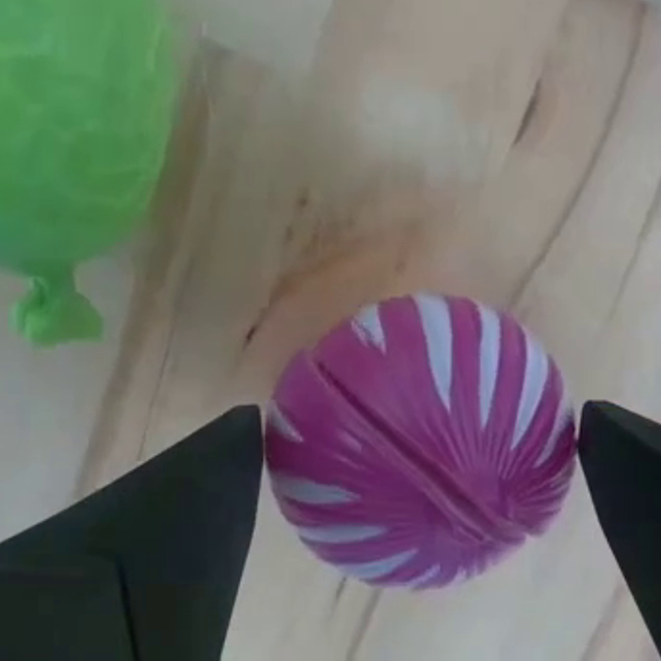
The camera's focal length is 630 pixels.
Input: Report fingertip-to-purple-and-white striped ball @ x=417, y=440 range.
Output: 14 mm
